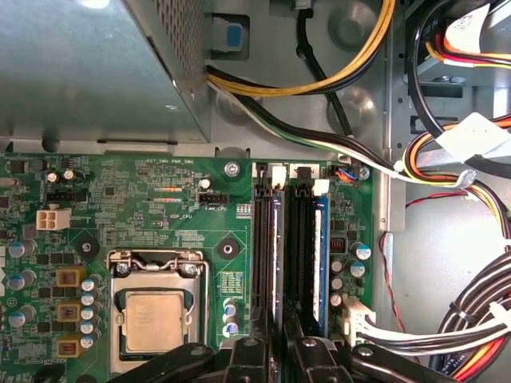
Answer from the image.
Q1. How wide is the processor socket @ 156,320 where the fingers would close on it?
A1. 0.030 meters

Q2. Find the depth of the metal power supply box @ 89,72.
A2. 0.073 meters

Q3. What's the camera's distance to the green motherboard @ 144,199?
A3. 0.170 meters

